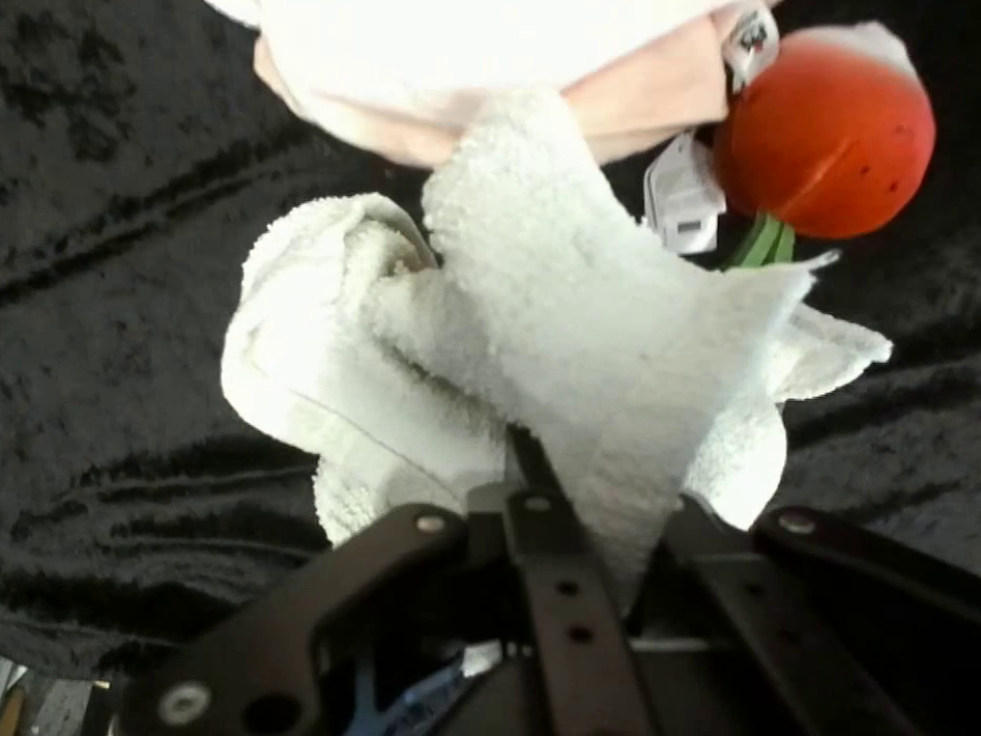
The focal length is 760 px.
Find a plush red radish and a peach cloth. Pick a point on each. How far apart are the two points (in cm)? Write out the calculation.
Plush red radish: pixel (827, 131), depth ≈ 27.3 cm
Peach cloth: pixel (380, 60), depth ≈ 25.0 cm
Gap across the image ≈ 16.0 cm
Depth gap = 27.3 - 25.0 = 2.3 cm
Straight-line distance = sqrt(gap across the image^2 + depth gap^2) = sqrt(16.0^2 + 2.3^2) = 16.2 cm
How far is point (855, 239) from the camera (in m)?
0.355
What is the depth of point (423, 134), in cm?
27.2
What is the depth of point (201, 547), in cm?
39.7
